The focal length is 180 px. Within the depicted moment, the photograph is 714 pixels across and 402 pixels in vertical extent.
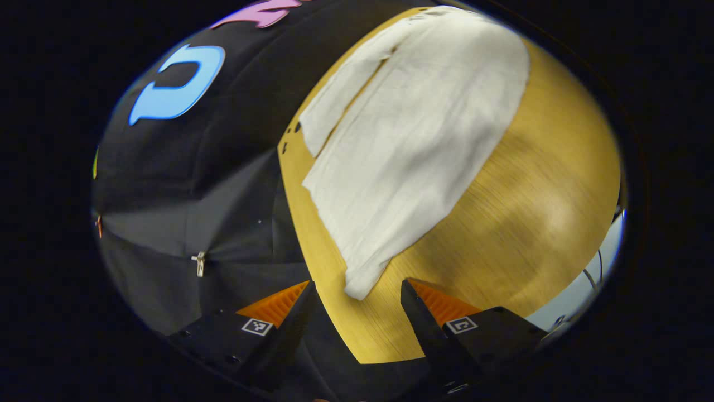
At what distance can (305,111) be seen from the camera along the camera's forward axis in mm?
441

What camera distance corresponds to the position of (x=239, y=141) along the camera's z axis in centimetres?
47.0

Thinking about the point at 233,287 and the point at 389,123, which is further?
the point at 233,287

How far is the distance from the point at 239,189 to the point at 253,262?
30.7cm

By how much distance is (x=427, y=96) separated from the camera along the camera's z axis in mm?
156

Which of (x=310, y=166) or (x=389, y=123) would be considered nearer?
(x=389, y=123)

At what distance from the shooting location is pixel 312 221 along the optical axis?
284mm

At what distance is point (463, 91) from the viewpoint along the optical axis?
0.408ft

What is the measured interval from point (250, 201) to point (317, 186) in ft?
1.463

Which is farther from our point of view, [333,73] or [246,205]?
[246,205]

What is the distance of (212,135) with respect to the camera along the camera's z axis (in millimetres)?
378

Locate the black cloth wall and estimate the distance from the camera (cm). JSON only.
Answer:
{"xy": [212, 184], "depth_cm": 48.2}

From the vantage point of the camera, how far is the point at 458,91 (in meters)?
0.128

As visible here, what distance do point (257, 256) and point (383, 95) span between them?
670mm

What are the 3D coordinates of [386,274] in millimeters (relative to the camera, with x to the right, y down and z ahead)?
(30, 79, 167)

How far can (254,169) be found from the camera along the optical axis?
0.575m

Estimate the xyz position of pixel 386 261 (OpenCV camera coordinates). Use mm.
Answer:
(29, 63, 166)

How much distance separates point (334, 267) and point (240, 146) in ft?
1.827

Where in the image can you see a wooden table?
(535, 184)
